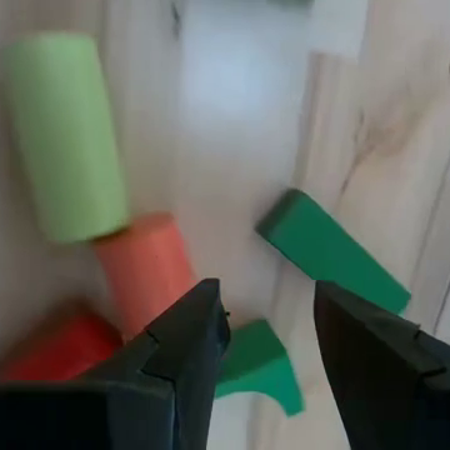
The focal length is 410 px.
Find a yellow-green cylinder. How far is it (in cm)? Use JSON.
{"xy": [64, 135], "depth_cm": 11.7}
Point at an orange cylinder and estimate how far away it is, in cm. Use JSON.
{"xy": [143, 280], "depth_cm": 13.4}
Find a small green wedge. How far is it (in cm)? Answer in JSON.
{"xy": [329, 250], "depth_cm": 16.3}
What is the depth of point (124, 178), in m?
0.151
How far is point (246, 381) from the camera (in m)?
0.153
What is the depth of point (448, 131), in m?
0.180
